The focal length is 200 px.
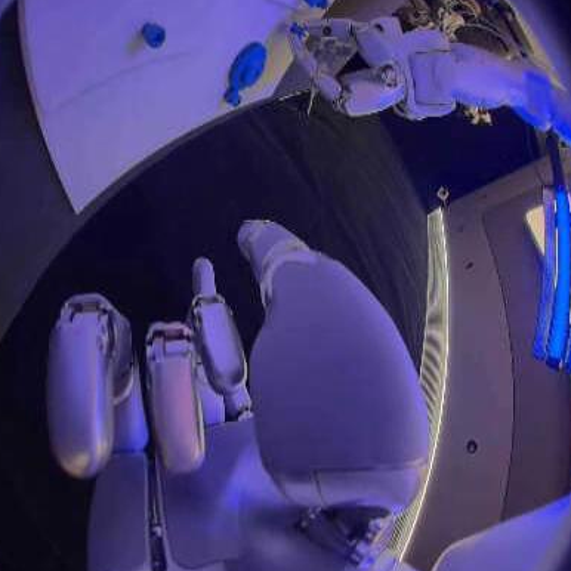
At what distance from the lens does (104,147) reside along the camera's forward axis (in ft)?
0.386

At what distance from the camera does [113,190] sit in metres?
0.171

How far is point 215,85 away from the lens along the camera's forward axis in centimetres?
19.7

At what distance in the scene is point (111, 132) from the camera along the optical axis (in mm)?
115

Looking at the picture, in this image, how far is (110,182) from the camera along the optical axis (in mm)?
157

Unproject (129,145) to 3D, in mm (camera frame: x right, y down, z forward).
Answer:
(-156, -122, 149)

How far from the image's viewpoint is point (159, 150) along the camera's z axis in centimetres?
20.4

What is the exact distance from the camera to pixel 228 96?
0.229 meters

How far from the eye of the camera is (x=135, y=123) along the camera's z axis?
0.442 ft

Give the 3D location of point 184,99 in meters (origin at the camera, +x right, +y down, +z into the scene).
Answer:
(-0.107, -0.172, 0.173)

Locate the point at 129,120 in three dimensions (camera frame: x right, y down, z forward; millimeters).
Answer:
(-137, -127, 125)

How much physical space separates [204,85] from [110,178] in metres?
0.139

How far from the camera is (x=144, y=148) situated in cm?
17.5
